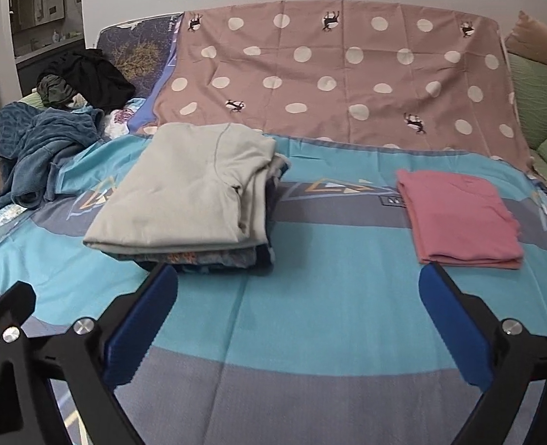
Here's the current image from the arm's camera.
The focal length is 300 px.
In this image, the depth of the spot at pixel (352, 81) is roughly 95 cm.
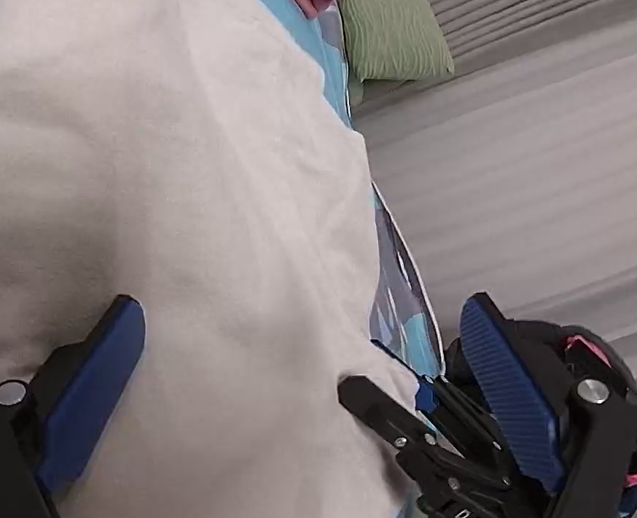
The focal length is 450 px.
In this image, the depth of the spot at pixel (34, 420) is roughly 7 cm.
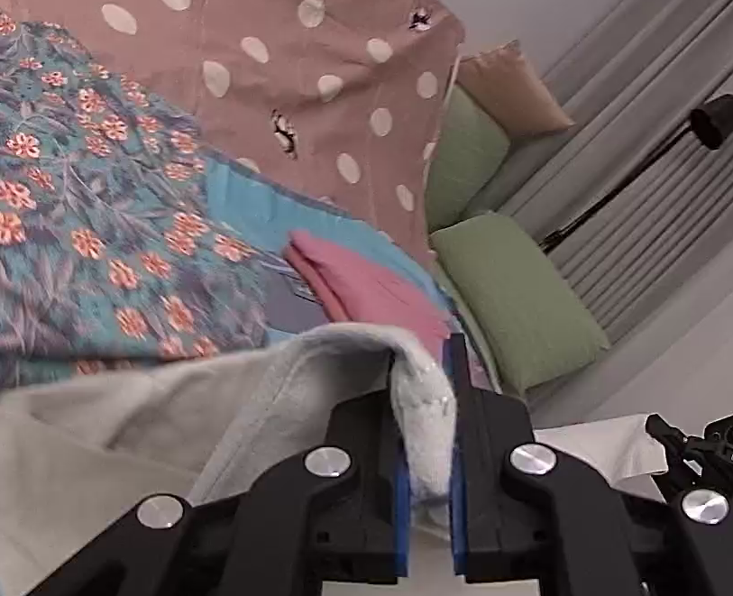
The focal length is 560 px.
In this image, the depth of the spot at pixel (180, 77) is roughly 75 cm.
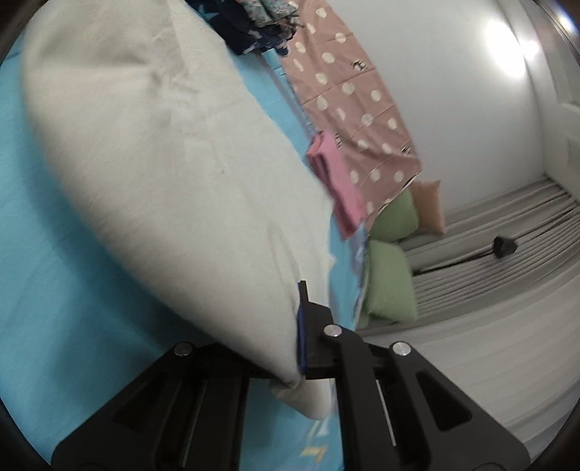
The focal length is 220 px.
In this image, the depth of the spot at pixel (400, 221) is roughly 131 cm.
